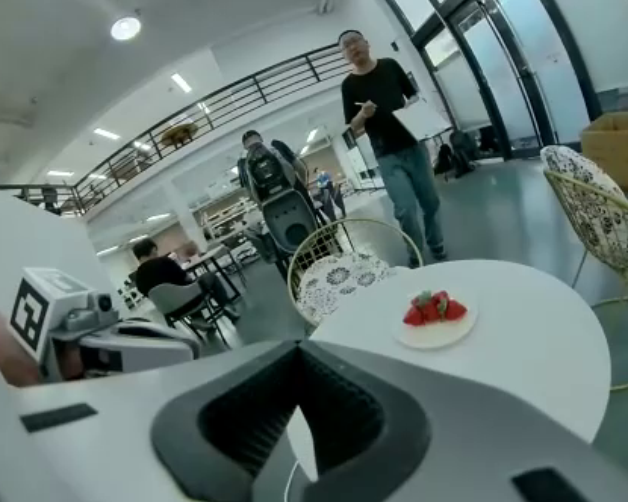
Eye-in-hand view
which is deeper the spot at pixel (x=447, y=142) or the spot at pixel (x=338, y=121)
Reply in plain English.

Of the spot at pixel (x=447, y=142) and the spot at pixel (x=338, y=121), the one farther from the camera is the spot at pixel (x=338, y=121).

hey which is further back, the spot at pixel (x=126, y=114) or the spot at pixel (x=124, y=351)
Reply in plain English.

Checking the spot at pixel (x=126, y=114) against the spot at pixel (x=124, y=351), the farther from the camera turns out to be the spot at pixel (x=126, y=114).

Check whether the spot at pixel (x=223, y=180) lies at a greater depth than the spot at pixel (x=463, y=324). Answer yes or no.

yes

